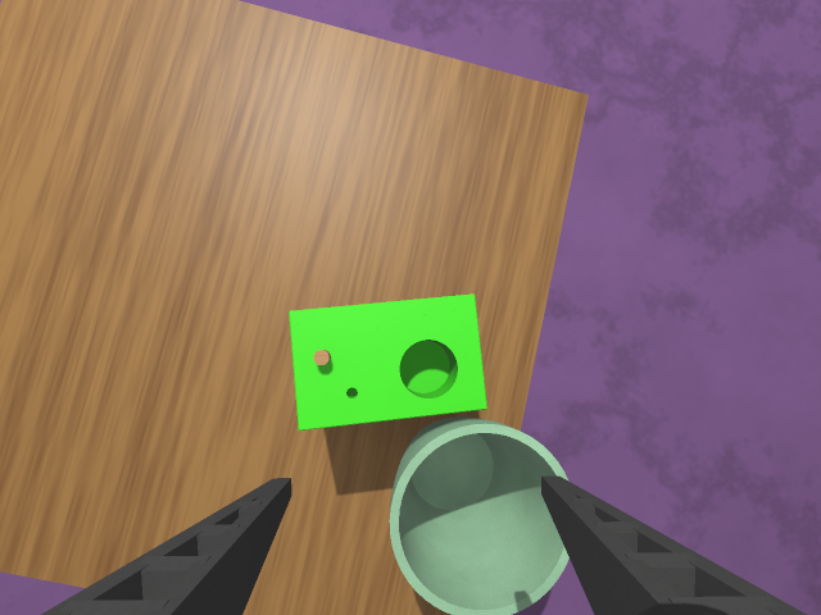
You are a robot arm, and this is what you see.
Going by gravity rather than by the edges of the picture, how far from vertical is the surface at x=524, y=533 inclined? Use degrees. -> ~7°
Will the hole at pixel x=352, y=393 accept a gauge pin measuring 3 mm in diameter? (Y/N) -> Y
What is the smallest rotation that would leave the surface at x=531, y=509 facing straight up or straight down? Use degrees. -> ~83°
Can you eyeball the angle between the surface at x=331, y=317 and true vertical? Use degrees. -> ~90°
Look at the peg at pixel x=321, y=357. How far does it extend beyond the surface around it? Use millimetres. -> ~7 mm
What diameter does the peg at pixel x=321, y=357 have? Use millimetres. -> ~7 mm
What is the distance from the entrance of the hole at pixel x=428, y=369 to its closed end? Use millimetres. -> ~23 mm
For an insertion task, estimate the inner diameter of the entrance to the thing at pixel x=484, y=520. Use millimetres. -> ~76 mm
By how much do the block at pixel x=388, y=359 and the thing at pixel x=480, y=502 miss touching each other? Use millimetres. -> ~5 mm
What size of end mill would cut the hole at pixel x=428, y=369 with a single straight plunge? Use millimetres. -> ~28 mm
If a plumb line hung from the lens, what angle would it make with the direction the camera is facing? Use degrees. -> ~6°
